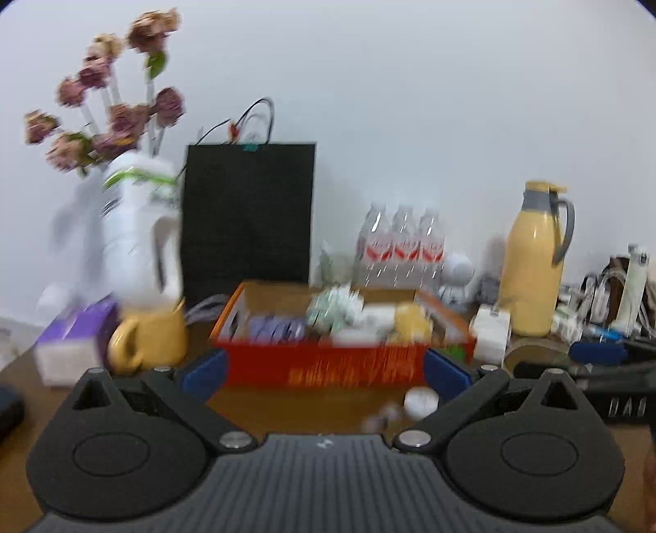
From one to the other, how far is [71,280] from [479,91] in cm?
119.2

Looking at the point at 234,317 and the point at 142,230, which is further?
the point at 234,317

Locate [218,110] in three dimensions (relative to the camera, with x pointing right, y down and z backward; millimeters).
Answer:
(-237, -361, -573)

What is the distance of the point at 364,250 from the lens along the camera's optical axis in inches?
24.89

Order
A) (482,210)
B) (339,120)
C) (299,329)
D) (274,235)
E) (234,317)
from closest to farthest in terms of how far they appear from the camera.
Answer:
(234,317) < (299,329) < (274,235) < (339,120) < (482,210)

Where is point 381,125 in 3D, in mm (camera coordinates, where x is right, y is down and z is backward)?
(121, -329, -613)

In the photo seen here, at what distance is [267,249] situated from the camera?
0.55 meters

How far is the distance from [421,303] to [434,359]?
435 mm

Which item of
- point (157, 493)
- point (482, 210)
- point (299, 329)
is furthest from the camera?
point (482, 210)

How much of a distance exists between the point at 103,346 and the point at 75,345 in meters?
0.04

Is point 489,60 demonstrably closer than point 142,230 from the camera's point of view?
No

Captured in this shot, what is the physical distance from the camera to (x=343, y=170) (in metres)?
0.64

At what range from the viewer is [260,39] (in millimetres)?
534

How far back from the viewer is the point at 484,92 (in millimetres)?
599

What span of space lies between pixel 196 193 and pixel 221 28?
1.395ft

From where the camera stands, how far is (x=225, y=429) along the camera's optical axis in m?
0.06

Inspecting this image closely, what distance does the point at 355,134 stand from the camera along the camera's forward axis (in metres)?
0.61

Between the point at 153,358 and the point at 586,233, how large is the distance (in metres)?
1.17

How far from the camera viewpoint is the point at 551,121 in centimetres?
62.3

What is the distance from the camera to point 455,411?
67 millimetres

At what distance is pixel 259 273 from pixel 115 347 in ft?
1.00

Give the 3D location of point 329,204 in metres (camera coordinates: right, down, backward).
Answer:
(0.006, -0.153, -0.653)

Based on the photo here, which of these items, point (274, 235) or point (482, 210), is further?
point (482, 210)
